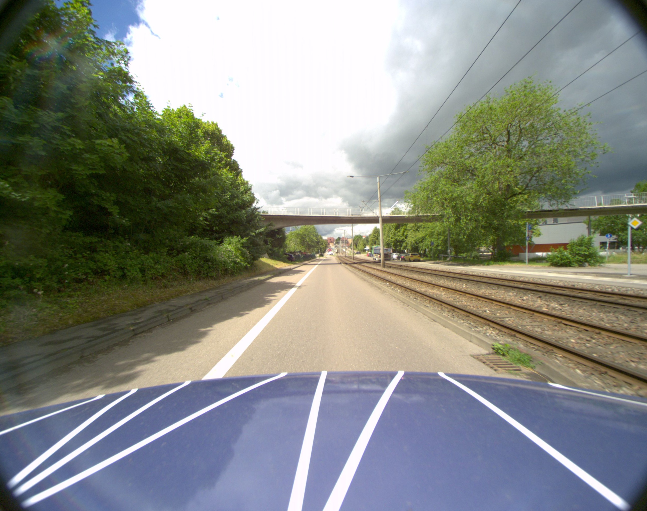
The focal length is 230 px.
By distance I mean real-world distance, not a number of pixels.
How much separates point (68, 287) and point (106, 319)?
4.25 feet

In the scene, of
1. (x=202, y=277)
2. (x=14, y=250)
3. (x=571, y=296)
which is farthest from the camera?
(x=202, y=277)

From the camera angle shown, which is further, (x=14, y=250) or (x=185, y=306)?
(x=185, y=306)

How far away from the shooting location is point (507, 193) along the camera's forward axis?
78.4 feet

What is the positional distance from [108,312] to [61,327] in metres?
1.18

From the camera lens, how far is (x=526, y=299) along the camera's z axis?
768 centimetres

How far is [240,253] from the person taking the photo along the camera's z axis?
15.6 meters

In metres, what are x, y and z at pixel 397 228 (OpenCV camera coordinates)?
(17.44, -7.21, 54.82)

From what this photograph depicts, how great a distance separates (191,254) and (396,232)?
162 feet

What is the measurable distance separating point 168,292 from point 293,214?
1065 inches

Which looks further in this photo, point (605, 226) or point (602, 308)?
point (605, 226)

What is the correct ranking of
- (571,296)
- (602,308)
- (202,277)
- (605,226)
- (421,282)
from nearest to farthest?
(602,308), (571,296), (202,277), (421,282), (605,226)

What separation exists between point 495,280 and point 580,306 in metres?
5.65

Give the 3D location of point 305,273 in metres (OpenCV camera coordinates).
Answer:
(-1.75, 1.43, 20.88)

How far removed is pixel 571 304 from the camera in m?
6.54

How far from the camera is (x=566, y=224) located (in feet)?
180

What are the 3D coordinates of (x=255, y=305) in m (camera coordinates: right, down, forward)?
(-2.46, 1.67, 8.05)

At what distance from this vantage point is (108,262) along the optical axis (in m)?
6.80

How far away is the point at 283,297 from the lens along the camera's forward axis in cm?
944

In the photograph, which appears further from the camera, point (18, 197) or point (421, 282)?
point (421, 282)

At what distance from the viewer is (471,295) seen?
852cm

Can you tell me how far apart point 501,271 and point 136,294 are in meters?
22.9

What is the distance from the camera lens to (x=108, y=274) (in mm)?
6829
